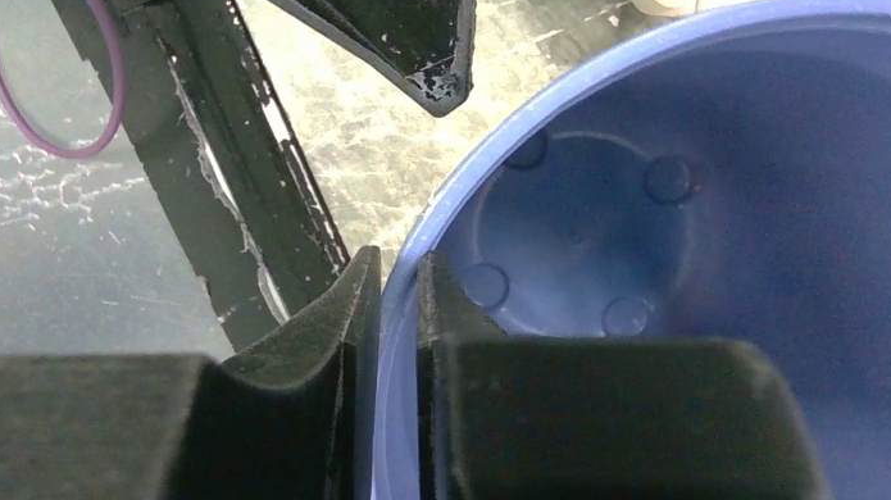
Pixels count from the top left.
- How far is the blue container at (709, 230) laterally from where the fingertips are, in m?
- Estimate: 0.131 m right.
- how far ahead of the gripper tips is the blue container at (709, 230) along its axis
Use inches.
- 2.5 in in the pointing direction.
